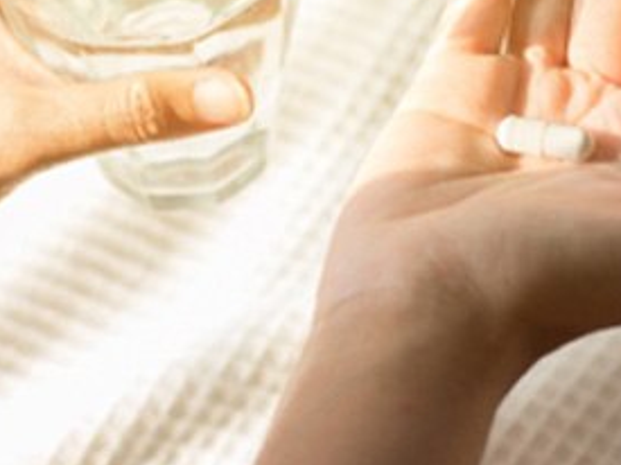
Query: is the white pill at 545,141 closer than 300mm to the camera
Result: Nope
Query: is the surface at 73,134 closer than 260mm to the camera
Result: Nope
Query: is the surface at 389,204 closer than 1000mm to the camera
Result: Yep
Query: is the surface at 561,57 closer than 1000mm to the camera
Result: Yep
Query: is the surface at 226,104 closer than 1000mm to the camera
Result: Yep
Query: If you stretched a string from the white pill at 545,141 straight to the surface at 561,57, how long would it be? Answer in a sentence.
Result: The actual distance between the white pill at 545,141 and the surface at 561,57 is close to 3cm.
